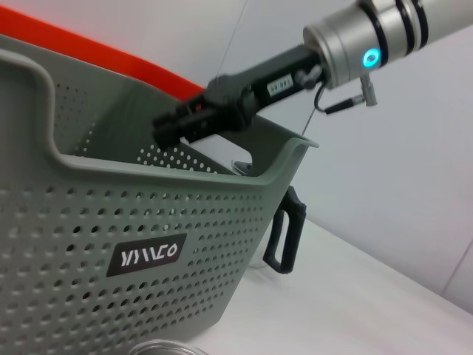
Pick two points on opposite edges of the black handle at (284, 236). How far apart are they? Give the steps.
Actual size ~ 10.1 cm
Endpoints: (276, 270), (295, 193)
Size in the image = sqrt((295 - 276)**2 + (270 - 193)**2) = 79 px
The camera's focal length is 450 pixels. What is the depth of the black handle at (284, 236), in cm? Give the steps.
Distance from the camera = focal length * actual size / size in the image = 450 * 10.1 / 79 = 57.5 cm
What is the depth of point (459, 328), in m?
0.715
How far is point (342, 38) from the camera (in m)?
0.381
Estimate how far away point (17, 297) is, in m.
0.216
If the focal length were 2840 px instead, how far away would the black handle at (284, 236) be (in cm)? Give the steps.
Distance from the camera = focal length * actual size / size in the image = 2840 * 10.1 / 79 = 363.1 cm
